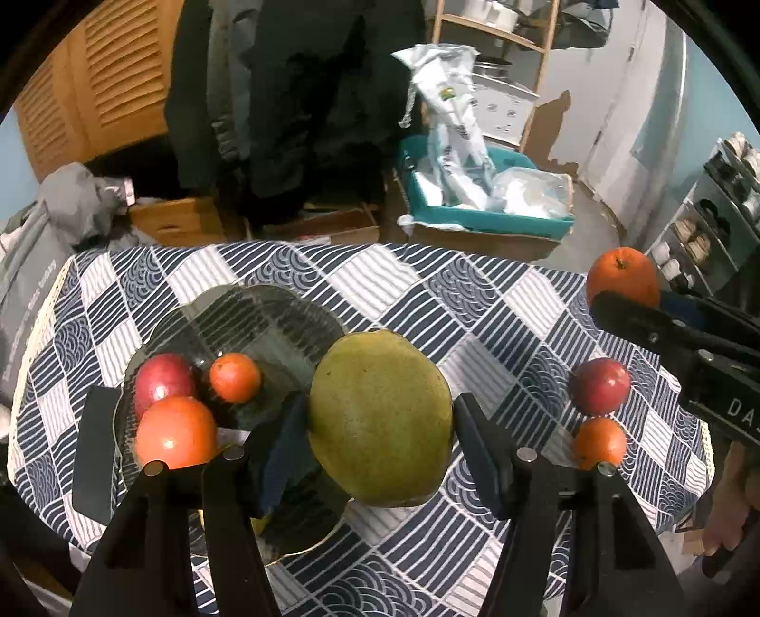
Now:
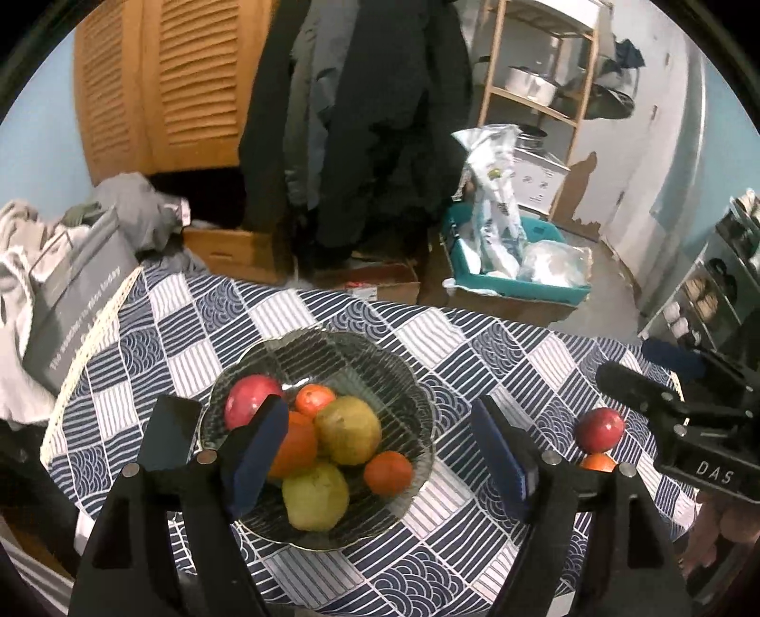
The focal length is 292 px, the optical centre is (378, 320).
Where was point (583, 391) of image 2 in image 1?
[575, 337]
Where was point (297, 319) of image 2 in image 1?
[216, 278]
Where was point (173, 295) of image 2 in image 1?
[99, 277]
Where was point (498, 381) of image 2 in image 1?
[466, 330]
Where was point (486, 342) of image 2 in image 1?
[448, 282]
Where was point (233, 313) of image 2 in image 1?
[153, 284]
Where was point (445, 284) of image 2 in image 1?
[401, 221]
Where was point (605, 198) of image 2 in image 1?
[582, 137]
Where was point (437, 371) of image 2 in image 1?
[383, 322]
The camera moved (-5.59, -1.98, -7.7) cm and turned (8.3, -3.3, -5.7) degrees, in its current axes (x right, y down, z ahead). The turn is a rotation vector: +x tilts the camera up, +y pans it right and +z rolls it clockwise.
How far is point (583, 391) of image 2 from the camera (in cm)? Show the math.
Same point in image 1: (575, 337)
Lens distortion: too large to triangulate
Depth: about 37.7 cm
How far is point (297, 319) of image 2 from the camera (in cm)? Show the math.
Same point in image 1: (216, 278)
Lens distortion: too large to triangulate
Depth: about 39.1 cm
